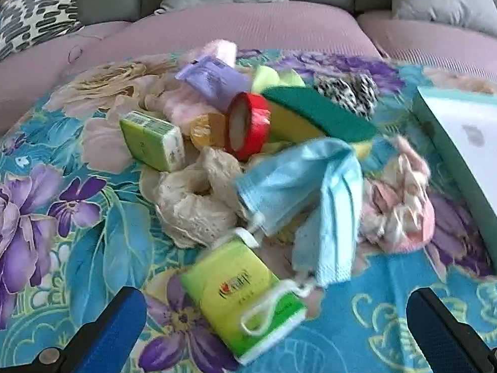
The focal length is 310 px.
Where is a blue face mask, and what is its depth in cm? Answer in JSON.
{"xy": [321, 172], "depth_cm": 19.6}
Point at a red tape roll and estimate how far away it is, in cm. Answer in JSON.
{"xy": [246, 115], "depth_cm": 24.4}
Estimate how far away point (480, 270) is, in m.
0.193
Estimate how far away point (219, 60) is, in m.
0.320
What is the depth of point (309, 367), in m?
0.152
